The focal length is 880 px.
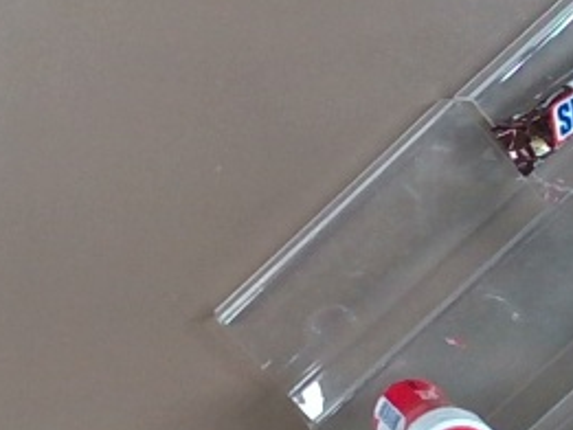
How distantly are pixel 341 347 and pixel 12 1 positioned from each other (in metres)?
0.332

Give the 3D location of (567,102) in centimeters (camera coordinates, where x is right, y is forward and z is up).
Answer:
(17.3, 57.9, 7.0)

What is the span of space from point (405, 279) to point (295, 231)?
8.4 centimetres

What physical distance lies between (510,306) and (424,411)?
180mm

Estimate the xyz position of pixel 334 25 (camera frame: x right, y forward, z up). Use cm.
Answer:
(3.2, 60.9, 13.0)

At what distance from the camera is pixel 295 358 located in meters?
0.624

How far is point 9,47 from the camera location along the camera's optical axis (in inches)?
22.75

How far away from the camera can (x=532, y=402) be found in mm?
647

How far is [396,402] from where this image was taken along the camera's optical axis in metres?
0.513

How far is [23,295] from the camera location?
594mm

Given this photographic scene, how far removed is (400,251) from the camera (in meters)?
0.627

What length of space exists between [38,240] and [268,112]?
18.3cm

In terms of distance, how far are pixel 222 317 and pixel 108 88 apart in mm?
178

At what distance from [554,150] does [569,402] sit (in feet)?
0.602

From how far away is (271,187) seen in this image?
61.3cm

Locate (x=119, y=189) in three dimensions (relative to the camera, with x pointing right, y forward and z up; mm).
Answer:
(-116, 598, 18)

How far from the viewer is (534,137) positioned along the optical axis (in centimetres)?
58.0

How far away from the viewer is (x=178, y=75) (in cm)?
59.7
